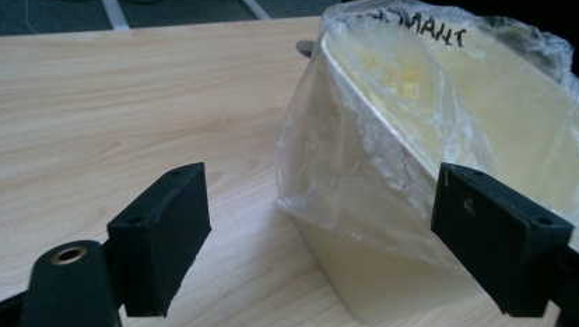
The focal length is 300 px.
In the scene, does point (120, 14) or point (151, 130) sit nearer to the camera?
point (151, 130)

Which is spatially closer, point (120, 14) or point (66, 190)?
point (66, 190)

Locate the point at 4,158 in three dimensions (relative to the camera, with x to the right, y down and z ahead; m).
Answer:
(-0.218, -0.004, 0.233)

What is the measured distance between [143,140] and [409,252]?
23.7cm

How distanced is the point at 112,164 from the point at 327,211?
0.623ft

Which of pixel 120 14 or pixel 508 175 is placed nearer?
pixel 508 175

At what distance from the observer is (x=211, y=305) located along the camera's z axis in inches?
8.02

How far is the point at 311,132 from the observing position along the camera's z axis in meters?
0.178

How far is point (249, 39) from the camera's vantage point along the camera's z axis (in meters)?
0.413

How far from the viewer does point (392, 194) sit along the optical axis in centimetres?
13.4

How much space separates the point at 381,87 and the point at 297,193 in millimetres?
80

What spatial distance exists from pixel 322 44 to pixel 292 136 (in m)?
0.059

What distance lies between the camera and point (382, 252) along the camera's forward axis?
0.161 metres

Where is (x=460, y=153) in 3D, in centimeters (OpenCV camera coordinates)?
(7.0, -0.4, 12.3)

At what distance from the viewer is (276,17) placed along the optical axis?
1826 millimetres

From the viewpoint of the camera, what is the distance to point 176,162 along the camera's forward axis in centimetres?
26.6

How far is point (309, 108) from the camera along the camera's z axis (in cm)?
17.4

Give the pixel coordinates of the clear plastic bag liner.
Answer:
(358, 157)
